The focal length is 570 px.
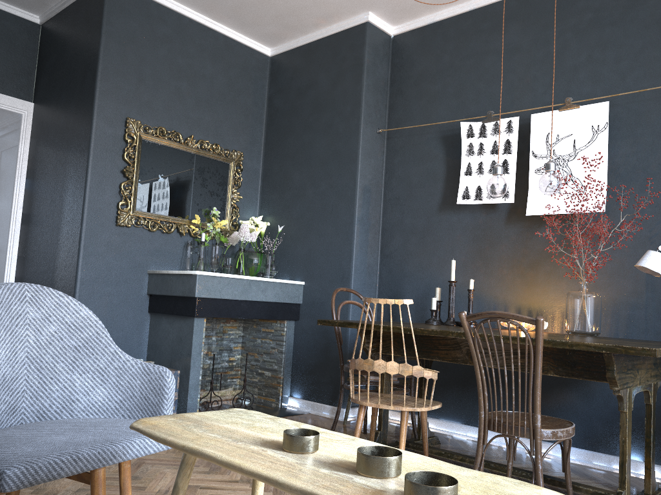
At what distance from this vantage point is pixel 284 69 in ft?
16.1

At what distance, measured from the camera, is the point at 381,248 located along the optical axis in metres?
4.37

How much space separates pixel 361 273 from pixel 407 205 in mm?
608

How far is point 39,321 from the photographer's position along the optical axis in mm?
1723

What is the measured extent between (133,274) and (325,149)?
1711 millimetres

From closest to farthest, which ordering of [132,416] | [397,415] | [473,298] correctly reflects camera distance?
[132,416] → [473,298] → [397,415]

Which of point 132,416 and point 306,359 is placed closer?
point 132,416

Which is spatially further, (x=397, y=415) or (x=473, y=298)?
(x=397, y=415)

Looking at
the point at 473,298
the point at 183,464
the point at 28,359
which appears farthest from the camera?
the point at 473,298

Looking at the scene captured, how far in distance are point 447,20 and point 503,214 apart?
155 centimetres

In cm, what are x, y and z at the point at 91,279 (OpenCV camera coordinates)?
(-160, 15, 384)

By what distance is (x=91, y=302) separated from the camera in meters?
3.84

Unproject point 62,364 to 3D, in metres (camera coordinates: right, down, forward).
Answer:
(-0.82, 0.33, 1.76)

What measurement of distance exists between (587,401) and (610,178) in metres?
1.28

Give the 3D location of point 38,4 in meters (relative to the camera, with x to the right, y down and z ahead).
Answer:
(-2.28, -1.97, 4.48)

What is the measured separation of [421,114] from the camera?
4.25 m

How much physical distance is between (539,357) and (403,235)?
2291 mm

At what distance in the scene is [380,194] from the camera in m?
4.40

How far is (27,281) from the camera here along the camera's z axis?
4323mm

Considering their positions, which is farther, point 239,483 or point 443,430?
point 443,430

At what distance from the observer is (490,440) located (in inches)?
85.6

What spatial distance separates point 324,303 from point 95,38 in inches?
96.8

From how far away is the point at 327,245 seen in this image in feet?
14.2
